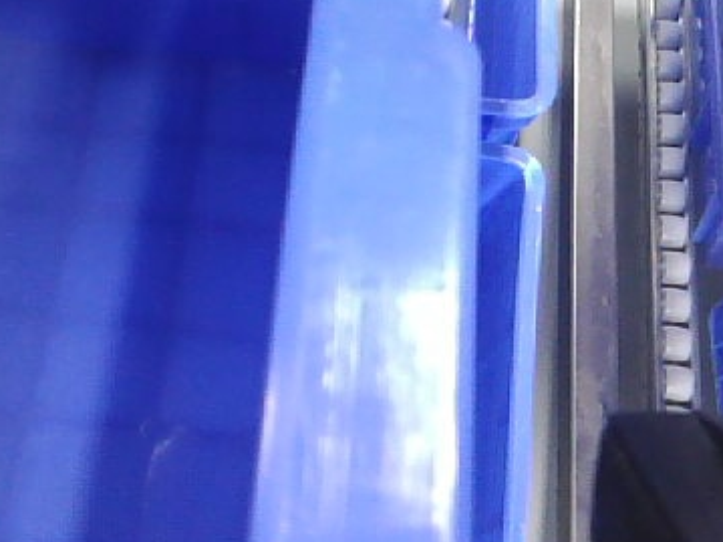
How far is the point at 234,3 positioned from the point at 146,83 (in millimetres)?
38

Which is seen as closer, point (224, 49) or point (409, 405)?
point (409, 405)

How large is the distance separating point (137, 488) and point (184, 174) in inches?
3.59

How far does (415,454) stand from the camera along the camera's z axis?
11.8 centimetres

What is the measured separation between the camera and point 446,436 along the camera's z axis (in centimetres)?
12.0

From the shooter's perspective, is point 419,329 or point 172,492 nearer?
point 419,329

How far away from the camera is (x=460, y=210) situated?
13.2 cm

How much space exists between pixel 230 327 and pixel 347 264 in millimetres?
172

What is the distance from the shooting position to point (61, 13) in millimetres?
290

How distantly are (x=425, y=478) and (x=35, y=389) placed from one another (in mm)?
187

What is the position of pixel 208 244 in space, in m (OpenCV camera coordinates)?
(-0.045, -0.008, 0.290)

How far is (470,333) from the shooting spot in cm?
12.6

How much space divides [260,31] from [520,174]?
1.611ft

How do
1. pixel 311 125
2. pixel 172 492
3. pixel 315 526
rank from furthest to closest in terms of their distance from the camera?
pixel 172 492
pixel 311 125
pixel 315 526

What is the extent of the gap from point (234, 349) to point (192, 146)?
0.205 feet

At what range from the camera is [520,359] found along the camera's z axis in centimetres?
72.8

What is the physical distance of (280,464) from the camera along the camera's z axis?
0.117 m

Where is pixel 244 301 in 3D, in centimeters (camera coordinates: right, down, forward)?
(-3.6, 0.9, 30.6)

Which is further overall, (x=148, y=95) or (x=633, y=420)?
(x=148, y=95)

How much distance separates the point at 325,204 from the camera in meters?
0.130

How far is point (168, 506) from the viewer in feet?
0.854

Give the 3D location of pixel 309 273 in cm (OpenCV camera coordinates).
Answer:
(-0.7, 0.0, 12.8)

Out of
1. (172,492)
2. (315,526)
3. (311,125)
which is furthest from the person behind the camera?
(172,492)
